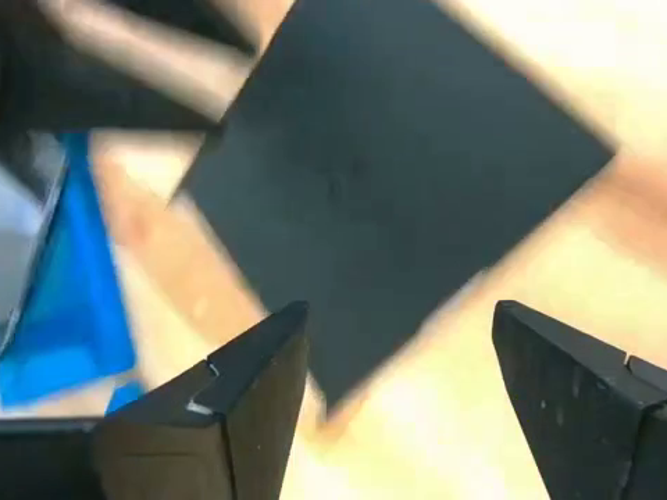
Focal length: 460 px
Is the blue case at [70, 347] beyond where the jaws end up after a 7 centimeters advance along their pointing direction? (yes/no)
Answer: Yes.
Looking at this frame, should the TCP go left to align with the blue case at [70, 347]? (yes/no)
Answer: Yes.
